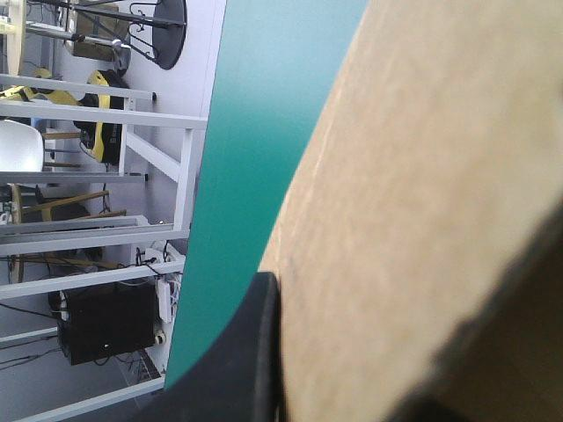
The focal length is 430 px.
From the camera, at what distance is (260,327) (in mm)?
87

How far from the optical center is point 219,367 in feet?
0.241

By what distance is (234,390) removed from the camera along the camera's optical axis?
0.216ft

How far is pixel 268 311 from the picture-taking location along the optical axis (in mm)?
93

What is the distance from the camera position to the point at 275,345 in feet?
0.299

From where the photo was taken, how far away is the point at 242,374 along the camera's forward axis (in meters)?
0.071

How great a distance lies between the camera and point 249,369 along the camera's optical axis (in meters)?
0.072

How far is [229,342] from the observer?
81mm

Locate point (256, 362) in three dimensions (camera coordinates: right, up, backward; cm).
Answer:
(-0.4, -3.0, -7.4)

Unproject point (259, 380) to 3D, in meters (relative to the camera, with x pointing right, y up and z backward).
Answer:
(-0.003, -0.030, -0.069)

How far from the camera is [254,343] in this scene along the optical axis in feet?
0.266

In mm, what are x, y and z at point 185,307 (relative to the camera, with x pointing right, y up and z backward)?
(-132, -169, -624)
